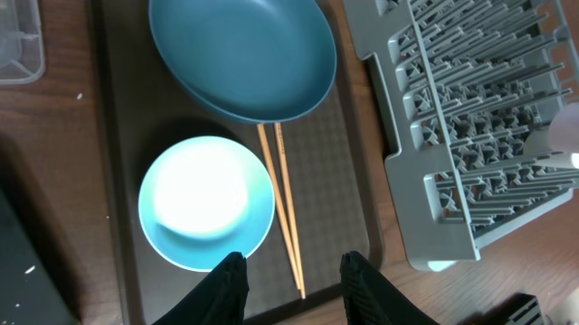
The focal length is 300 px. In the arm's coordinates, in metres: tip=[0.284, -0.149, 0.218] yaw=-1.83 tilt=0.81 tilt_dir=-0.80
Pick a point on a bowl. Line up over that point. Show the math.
Bowl: at (205, 193)
Where the gripper would land: (183, 240)
Gap right in the picture: about 0.019 m
Gap up in the picture: about 0.046 m
Picture right, in the arm's axes = (cos(yaw), sin(yaw)) = (cos(-1.83), sin(-1.83)) = (-0.256, -0.967)
Picture up, in the arm's axes = (-sin(yaw), cos(yaw)) = (0.967, -0.256)
Move = gap right * picture right + gap up * picture up = 0.019 * (-0.256, -0.967) + 0.046 * (0.967, -0.256) = (0.040, -0.030) m
New position = tip + move = (0.284, -0.149) + (0.040, -0.030) = (0.324, -0.179) m
Length of the move = sqrt(0.040^2 + (-0.030)^2) = 0.050 m
Lined up already (within 0.02 m)? 0.050 >= 0.02, so no
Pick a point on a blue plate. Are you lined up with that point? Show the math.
Blue plate: at (248, 49)
Where the gripper would land: (183, 240)
Gap right in the picture: about 0.056 m
Gap up in the picture: about 0.223 m
Picture right, in the arm's axes = (cos(yaw), sin(yaw)) = (cos(-1.83), sin(-1.83)) = (-0.256, -0.967)
Picture up, in the arm's axes = (-sin(yaw), cos(yaw)) = (0.967, -0.256)
Move = gap right * picture right + gap up * picture up = 0.056 * (-0.256, -0.967) + 0.223 * (0.967, -0.256) = (0.201, -0.111) m
New position = tip + move = (0.284, -0.149) + (0.201, -0.111) = (0.485, -0.260) m
Length of the move = sqrt(0.201^2 + (-0.111)^2) = 0.230 m
Lined up (within 0.02 m)? 0.230 >= 0.02, so no
